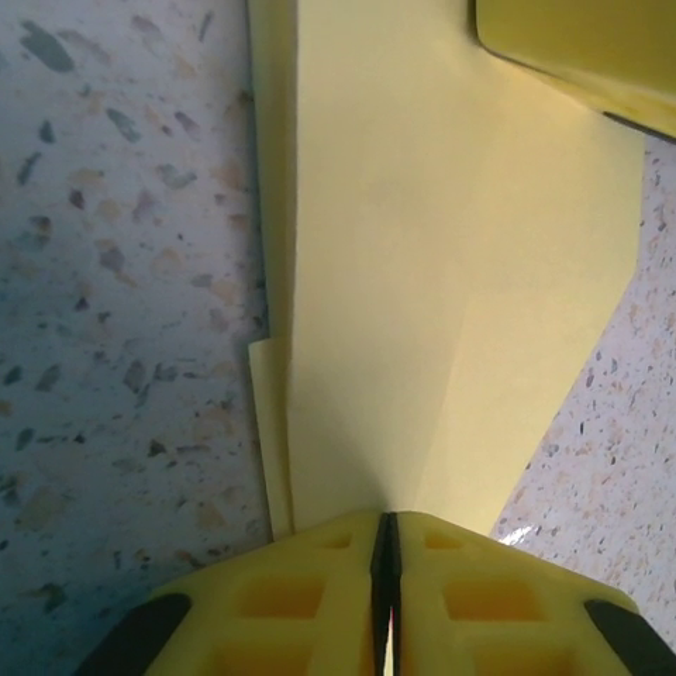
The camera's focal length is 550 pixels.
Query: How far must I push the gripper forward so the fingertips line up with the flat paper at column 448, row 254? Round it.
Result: 2 centimetres.
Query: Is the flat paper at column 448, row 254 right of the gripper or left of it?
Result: Right.
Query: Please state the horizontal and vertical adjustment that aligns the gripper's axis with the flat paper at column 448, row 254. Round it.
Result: 1 centimetre right, 4 centimetres up.
